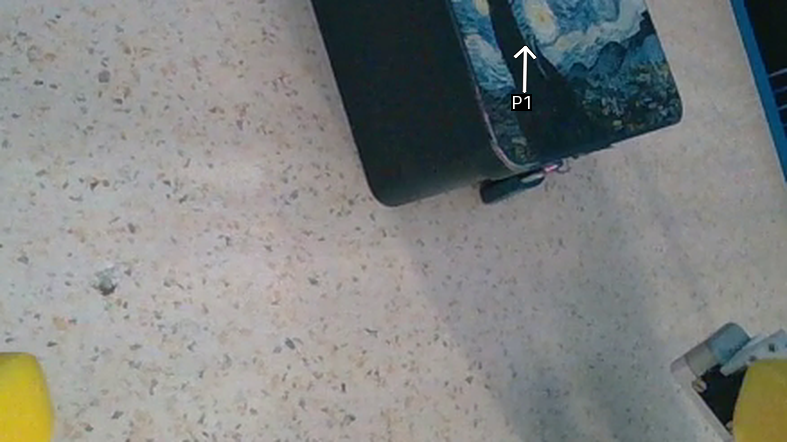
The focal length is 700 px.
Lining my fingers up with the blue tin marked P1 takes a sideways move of 0.05 metres right.
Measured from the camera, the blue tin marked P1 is 0.29 metres away.
